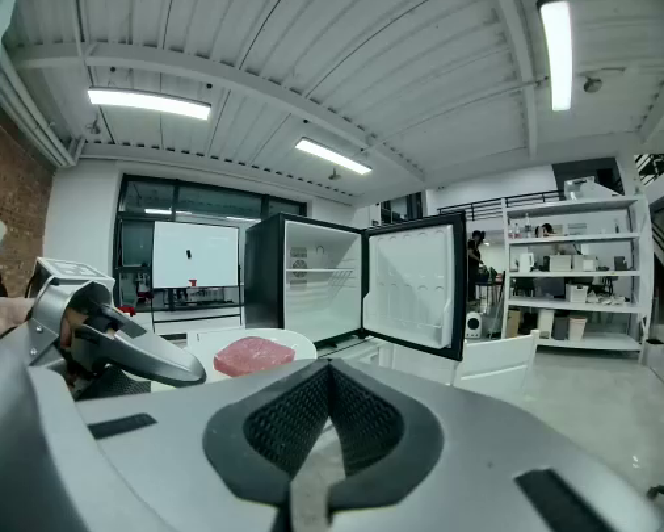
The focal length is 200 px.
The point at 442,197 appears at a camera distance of 4.23 m.
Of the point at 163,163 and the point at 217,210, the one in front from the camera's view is the point at 163,163.
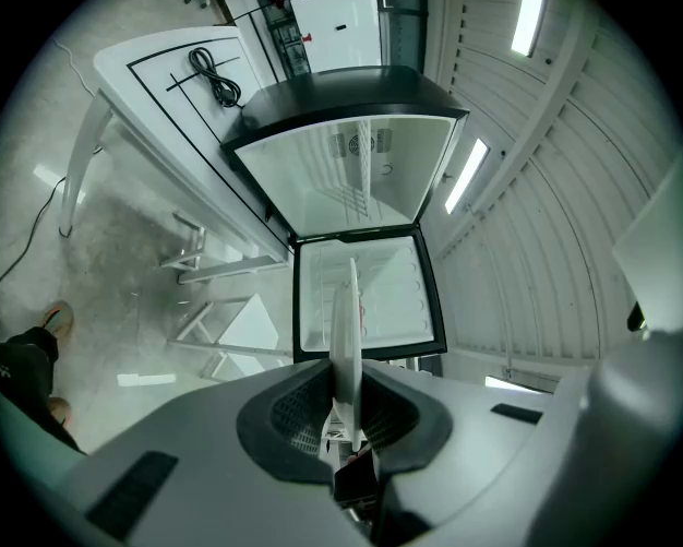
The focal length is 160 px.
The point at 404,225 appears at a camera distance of 0.56 m.
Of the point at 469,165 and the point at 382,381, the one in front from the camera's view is the point at 382,381.
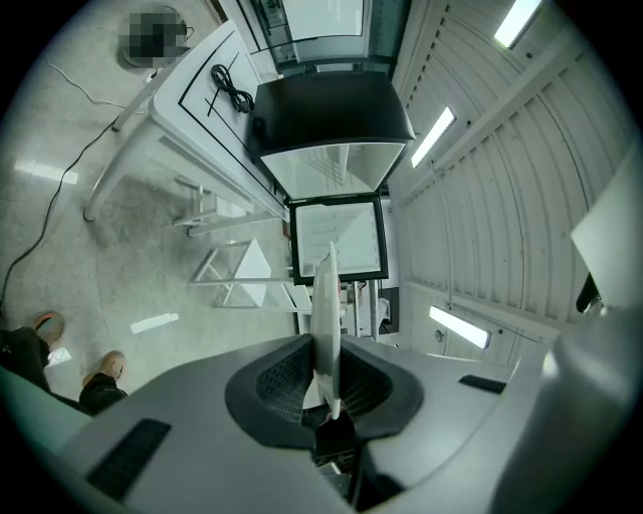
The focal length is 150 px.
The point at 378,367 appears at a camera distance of 0.06 m.
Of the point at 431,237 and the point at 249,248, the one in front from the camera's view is the point at 249,248.
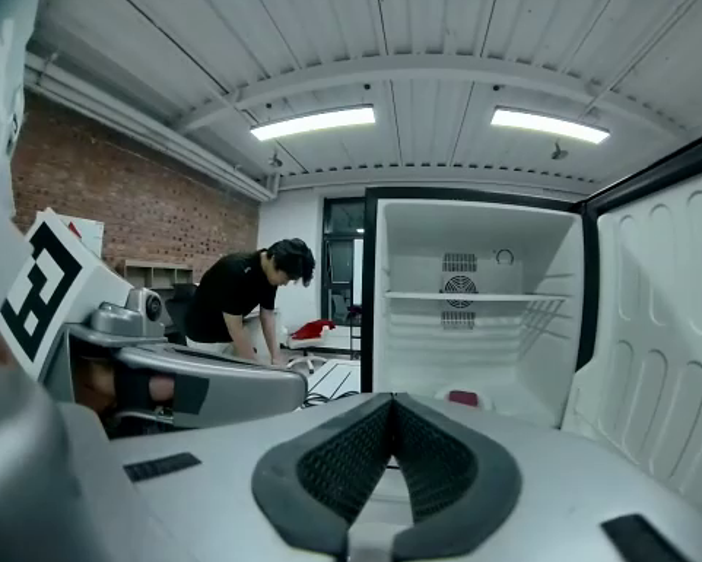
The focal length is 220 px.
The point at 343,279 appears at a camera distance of 3.93 m.
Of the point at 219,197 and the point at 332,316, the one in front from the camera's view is the point at 219,197.
